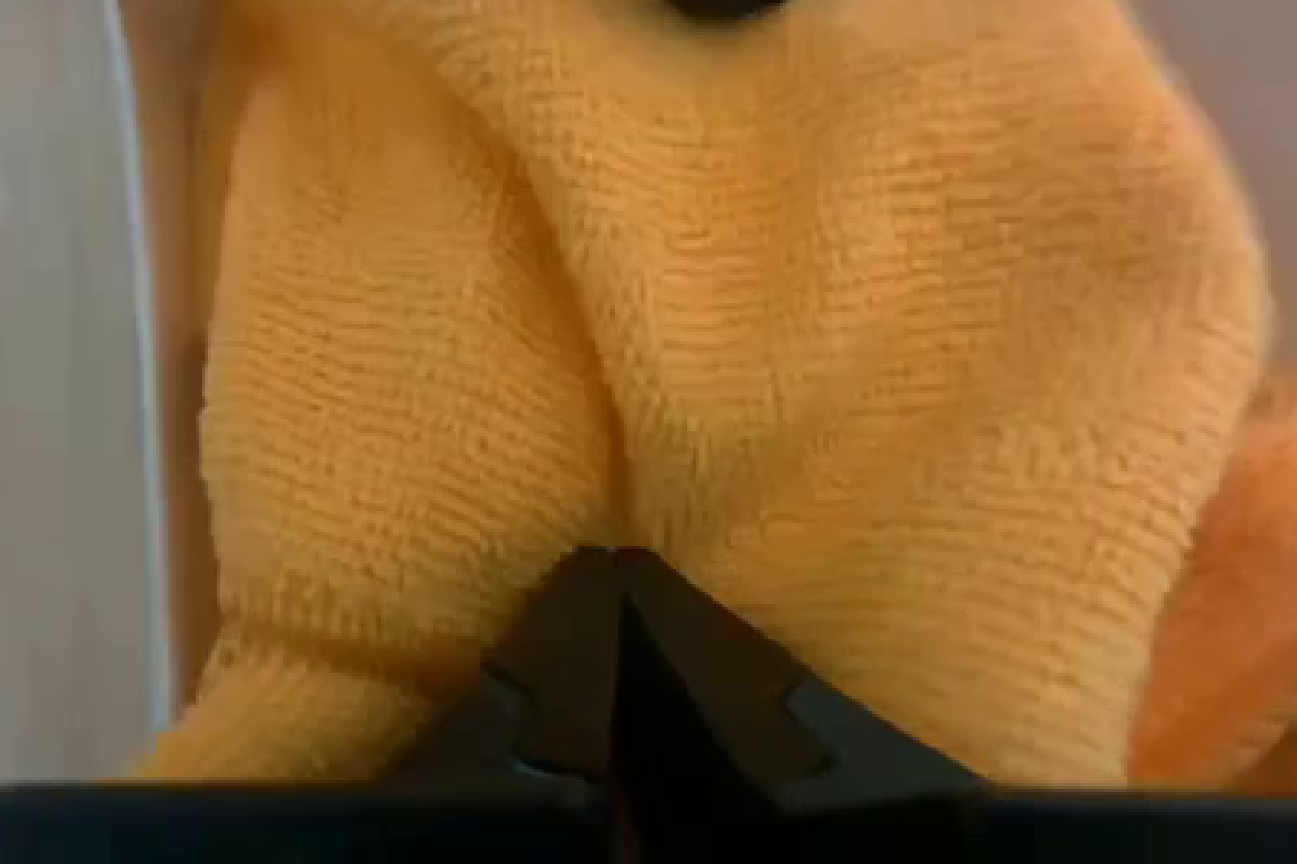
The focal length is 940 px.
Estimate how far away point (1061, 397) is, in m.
0.09
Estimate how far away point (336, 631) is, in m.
0.10
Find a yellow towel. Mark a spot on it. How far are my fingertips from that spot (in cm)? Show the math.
Where the fingertips would meet: pixel (623, 584), depth ≈ 10.9 cm
Yellow towel: pixel (772, 299), depth ≈ 9.9 cm
Forward = object depth - fingertip depth = 9.9 - 10.9 = -1.0 cm
Right of the fingertips ≈ 1.5 cm
Down from the fingertips ≈ -3.2 cm
Distance = √(forward² + right² + down²) = √((-1.0)² + 1.5² + (-3.2)²) = 3.7 cm
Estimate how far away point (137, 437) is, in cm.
15.4
